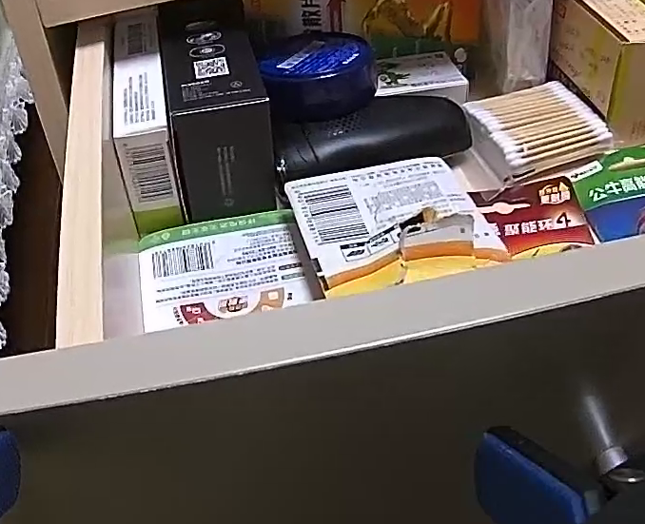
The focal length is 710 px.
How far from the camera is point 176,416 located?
0.419ft

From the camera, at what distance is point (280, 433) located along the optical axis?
0.451 ft

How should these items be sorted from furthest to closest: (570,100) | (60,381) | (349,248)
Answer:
(570,100), (349,248), (60,381)

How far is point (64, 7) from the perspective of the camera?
0.297 metres

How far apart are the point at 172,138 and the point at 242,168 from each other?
3.4 cm

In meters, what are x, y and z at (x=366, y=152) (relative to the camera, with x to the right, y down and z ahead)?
(0.022, -0.053, 0.341)

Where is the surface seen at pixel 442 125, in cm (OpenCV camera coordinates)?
(6.2, -7.0, 35.7)

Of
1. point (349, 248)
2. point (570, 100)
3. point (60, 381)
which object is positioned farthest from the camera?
point (570, 100)

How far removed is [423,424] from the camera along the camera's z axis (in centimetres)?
14.6

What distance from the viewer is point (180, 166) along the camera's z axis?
299 millimetres

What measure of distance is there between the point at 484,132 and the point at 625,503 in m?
0.304

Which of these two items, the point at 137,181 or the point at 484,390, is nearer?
the point at 484,390

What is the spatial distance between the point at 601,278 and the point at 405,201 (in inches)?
6.73

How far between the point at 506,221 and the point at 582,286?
19.8 cm

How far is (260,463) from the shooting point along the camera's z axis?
5.62 inches

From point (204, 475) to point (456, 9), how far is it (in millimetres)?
327

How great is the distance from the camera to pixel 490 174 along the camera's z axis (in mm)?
359

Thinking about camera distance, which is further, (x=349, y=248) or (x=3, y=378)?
(x=349, y=248)

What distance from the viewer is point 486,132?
1.196 ft

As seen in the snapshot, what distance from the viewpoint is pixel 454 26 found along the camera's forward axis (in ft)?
1.296

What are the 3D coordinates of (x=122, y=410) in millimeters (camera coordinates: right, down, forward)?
(-36, 27, 124)

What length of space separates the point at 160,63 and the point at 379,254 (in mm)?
134

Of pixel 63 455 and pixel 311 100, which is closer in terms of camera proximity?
pixel 63 455
